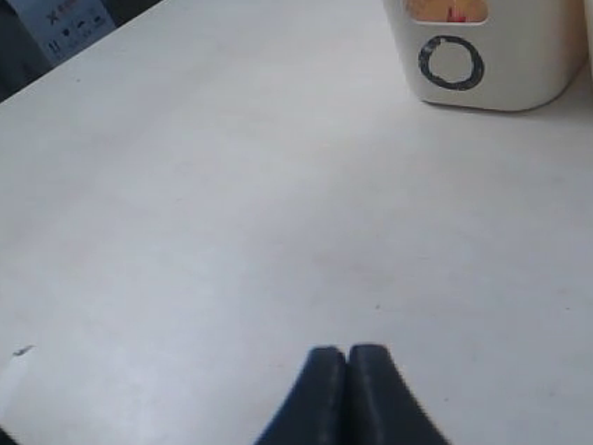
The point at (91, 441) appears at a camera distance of 47.8 centimeters.
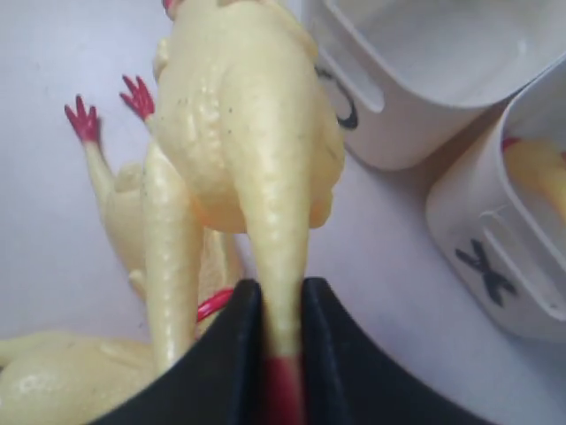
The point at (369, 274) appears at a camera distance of 37.7 centimeters.
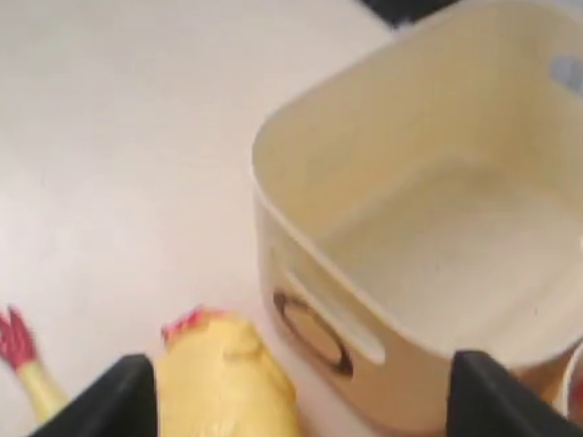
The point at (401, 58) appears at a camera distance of 38.1 centimeters.
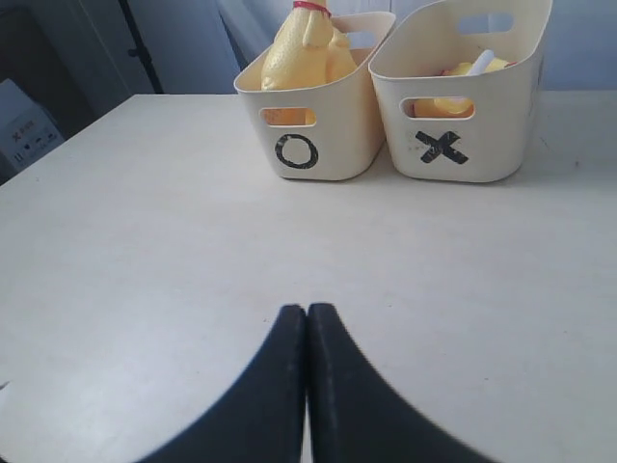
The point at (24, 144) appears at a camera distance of 161.2 centimeters.
